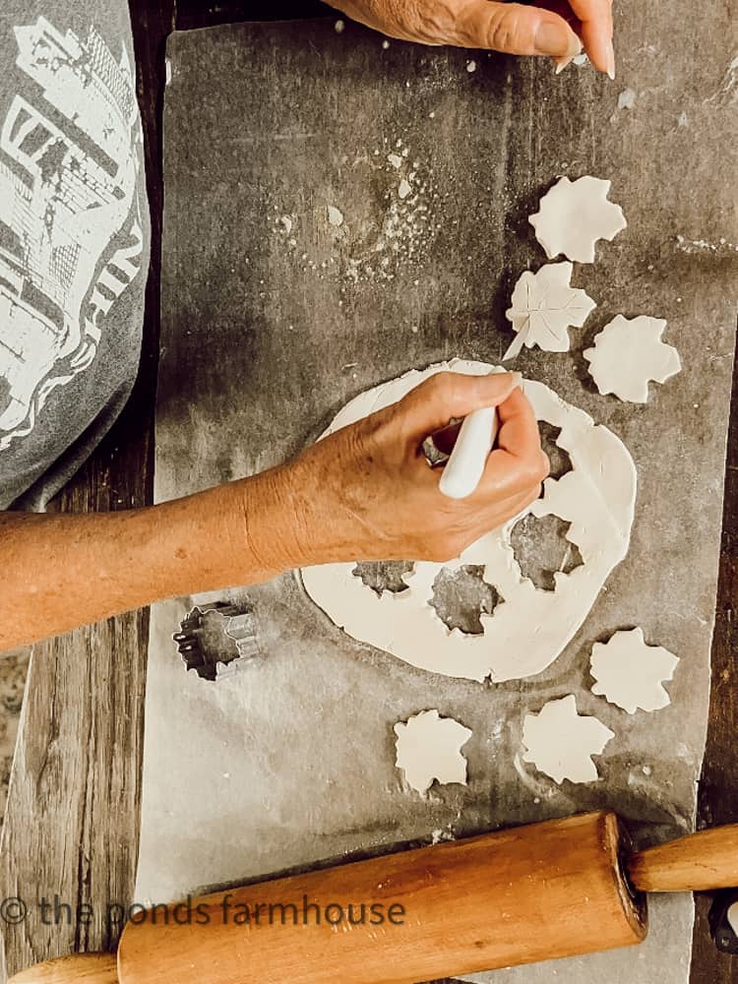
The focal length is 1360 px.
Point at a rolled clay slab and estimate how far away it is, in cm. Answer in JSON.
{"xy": [522, 601], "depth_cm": 60.5}
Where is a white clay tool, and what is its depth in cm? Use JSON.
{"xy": [469, 454], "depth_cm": 46.2}
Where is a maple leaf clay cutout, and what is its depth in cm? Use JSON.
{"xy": [546, 309], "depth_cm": 60.0}
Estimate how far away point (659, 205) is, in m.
0.58
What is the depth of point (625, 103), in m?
0.59
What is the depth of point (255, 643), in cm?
64.6
